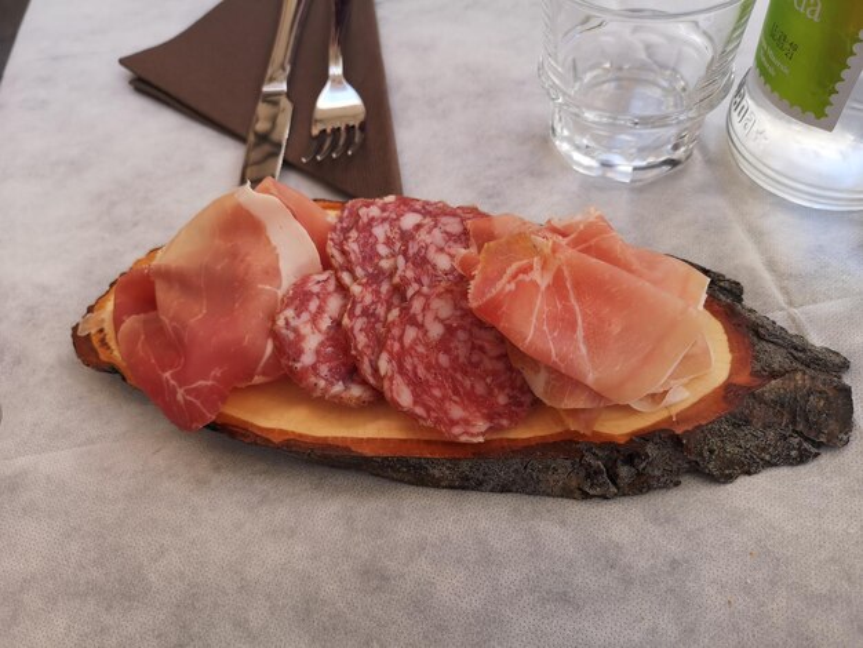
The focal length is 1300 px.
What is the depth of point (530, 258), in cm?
53.0
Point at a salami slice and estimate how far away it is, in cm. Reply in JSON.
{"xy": [381, 233], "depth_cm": 56.5}
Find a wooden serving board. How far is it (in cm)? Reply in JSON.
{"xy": [546, 457], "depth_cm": 53.8}
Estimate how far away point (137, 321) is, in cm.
57.7
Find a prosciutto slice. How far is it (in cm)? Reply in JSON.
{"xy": [211, 305], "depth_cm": 56.3}
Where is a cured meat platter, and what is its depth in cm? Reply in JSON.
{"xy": [480, 390], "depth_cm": 53.3}
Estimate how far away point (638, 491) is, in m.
0.551
